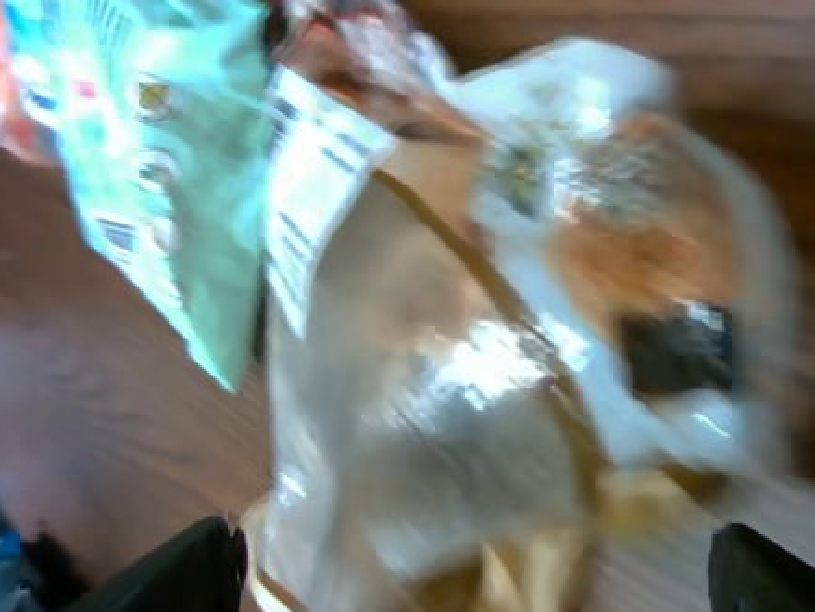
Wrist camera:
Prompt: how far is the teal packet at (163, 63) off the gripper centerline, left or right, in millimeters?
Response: 79 millimeters left

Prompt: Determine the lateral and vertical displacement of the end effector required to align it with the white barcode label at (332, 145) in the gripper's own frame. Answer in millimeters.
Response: 30 millimeters left and 56 millimeters up

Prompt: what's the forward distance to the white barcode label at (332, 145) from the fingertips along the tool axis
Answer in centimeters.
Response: 4.5 centimeters

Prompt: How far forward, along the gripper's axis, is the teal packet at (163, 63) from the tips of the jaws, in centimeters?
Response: 8.5 centimeters

